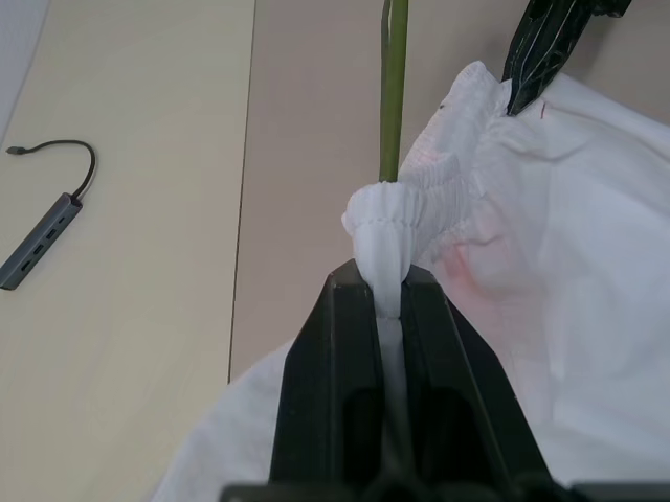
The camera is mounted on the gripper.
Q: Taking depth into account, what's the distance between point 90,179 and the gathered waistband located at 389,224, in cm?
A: 47.2 centimetres
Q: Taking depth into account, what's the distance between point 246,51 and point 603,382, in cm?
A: 44.1 centimetres
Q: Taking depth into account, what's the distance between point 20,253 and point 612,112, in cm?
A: 51.7 centimetres
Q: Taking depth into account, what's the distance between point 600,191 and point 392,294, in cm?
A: 21.0 centimetres
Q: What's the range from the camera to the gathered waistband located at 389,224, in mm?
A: 81 millimetres
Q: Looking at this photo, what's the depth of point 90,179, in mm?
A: 452 millimetres
